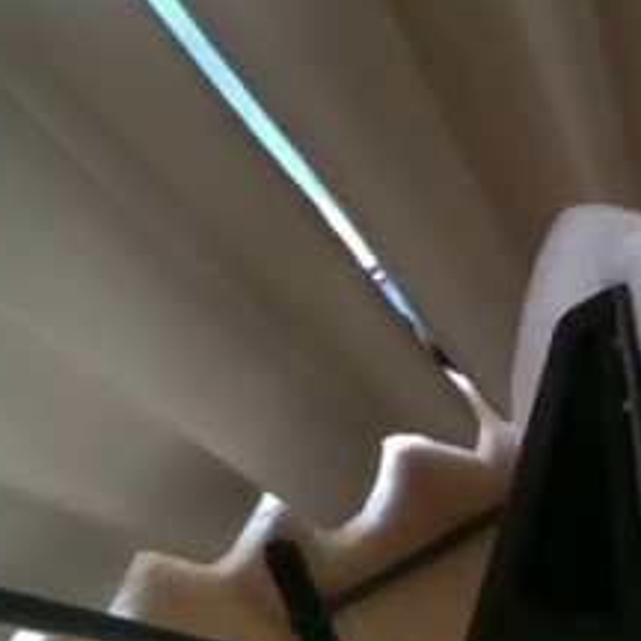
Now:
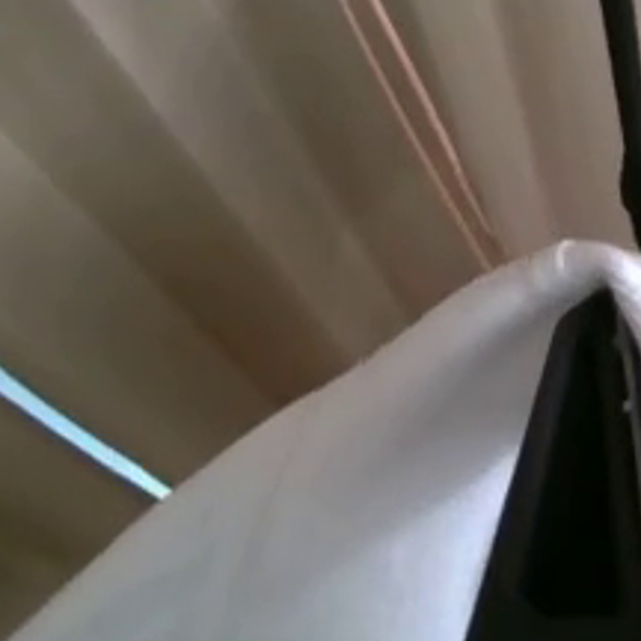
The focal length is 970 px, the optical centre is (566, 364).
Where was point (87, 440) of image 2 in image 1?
[279, 154]
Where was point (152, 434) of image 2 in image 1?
[346, 166]
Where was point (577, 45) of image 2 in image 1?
out of view
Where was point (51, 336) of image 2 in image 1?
[265, 22]
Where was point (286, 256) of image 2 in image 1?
out of view
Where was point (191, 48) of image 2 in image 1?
out of view
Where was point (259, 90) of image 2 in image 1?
out of view
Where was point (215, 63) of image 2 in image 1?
out of view
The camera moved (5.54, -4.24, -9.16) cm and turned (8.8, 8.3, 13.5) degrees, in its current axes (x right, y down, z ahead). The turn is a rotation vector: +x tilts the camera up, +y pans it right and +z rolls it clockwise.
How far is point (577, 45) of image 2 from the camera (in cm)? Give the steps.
Same point in image 1: out of view, so can't triangulate
Depth ≈ 88.8 cm
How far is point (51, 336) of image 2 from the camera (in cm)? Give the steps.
Same point in image 1: (265, 22)
Lens distortion: small
Corrected for the turn = (265, 22) rotated by (-8.8, -8.3, -13.5) degrees = (60, 262)
Disparity in y = 262 - 336 = -74 px
Pixels from centre = 262 - 364 = -102 px
Depth = (focal length · move down - pixels from centre · move ahead) / disparity = (970 · (-4.24) - (-102) · (-9.16)) / (-74) = (-4112.8 - 934.32) / (-74) = -5047.12 / (-74) = 68.2 cm
